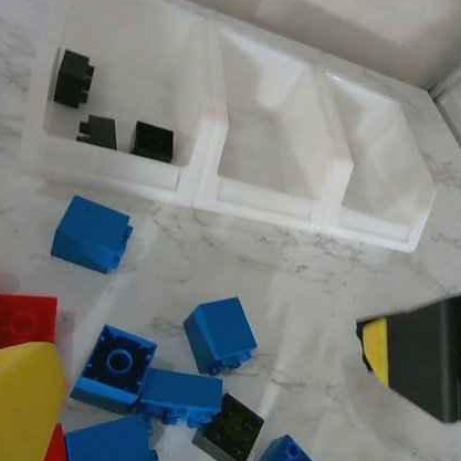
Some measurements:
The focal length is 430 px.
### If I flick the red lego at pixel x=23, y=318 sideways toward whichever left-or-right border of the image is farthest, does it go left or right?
Right

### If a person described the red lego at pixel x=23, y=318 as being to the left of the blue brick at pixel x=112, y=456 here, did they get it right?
Yes

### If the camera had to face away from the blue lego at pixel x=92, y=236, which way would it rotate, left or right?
Right

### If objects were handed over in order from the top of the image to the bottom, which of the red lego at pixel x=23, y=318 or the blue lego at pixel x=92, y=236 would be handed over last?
The red lego

